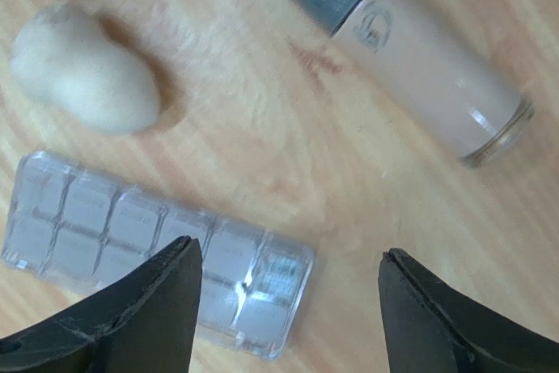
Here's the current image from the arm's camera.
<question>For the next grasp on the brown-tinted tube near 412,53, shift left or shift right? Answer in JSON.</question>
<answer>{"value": "right"}</answer>
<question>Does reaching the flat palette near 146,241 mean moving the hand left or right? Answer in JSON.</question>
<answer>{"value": "left"}</answer>
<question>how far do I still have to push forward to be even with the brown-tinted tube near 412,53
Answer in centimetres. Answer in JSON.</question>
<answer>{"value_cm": 6.6}</answer>
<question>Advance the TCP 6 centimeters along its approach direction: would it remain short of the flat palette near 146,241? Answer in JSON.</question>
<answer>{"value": false}</answer>
